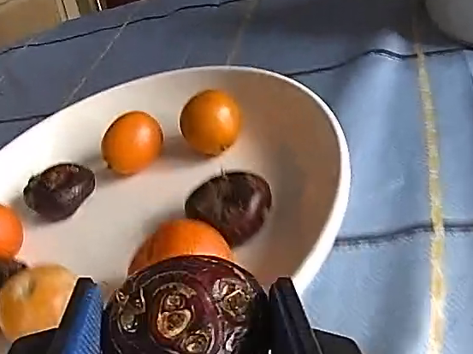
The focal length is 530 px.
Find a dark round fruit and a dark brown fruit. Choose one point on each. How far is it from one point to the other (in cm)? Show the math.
Dark round fruit: pixel (185, 327), depth ~ 10.8 cm
Dark brown fruit: pixel (233, 203), depth ~ 24.6 cm
Difference across the image ~ 2.7 cm
Depth difference = 24.6 - 10.8 = 13.8 cm
Total distance = sqrt(difference across the image**2 + depth difference**2) = sqrt(2.7**2 + 13.8**2) = 14.1 cm
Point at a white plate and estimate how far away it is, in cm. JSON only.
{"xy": [290, 142], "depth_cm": 28.9}
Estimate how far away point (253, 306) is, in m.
0.114
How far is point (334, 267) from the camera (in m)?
0.233
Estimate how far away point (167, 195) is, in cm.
30.8
